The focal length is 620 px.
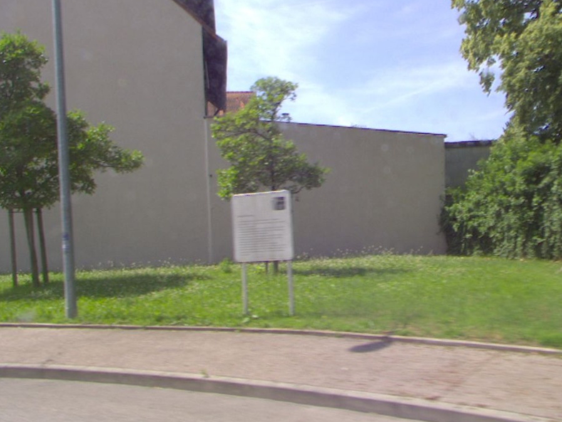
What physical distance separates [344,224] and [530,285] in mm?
10572

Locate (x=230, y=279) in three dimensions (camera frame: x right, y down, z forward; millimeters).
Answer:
(-973, 1310, 12242)

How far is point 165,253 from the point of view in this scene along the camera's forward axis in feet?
61.5

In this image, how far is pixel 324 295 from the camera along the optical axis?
9454 mm

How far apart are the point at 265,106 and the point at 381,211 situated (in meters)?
7.99

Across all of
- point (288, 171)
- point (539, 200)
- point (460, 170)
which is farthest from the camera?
point (460, 170)

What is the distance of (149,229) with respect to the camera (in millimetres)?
18713

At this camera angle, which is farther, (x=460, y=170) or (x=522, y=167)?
(x=460, y=170)

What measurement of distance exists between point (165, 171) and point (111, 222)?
6.96 ft

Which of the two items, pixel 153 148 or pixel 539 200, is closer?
pixel 539 200

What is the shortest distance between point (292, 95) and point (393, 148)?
23.6ft

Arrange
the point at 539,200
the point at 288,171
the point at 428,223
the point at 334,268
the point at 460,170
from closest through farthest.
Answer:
the point at 288,171 → the point at 334,268 → the point at 539,200 → the point at 428,223 → the point at 460,170

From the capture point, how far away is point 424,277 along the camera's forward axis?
37.6 feet

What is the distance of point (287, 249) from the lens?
842 cm

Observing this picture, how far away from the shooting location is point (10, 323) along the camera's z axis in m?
9.38

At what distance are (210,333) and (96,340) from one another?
146 cm

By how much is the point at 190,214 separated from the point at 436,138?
8505 millimetres

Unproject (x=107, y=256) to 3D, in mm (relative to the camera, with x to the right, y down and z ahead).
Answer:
(-5051, 1282, 18579)

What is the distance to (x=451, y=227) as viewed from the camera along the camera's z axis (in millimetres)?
20066

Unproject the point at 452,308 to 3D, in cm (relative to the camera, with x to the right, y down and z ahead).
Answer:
(223, 122, 781)

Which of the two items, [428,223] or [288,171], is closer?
[288,171]

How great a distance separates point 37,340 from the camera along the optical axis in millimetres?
8190

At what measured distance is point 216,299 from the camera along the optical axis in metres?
9.95
